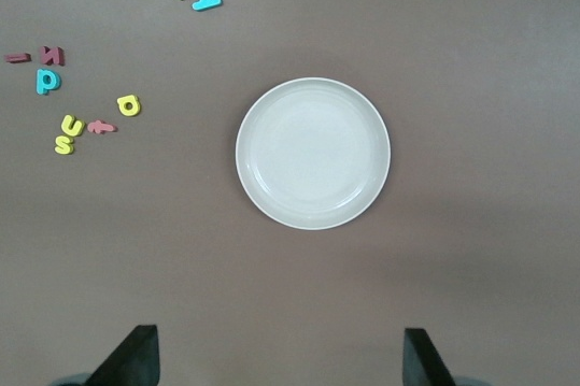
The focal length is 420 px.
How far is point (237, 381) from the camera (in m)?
0.648
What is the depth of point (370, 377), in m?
0.645
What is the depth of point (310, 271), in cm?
60.1
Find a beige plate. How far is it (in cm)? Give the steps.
Pixel: (313, 153)
Opposite edges: (235, 153), (391, 153)
Apparent size = 391 - 235 = 156 px
Real size ≈ 20.1 cm
Depth = focal length × real size / apparent size = 420 × 20.1 / 156 = 54.1 cm
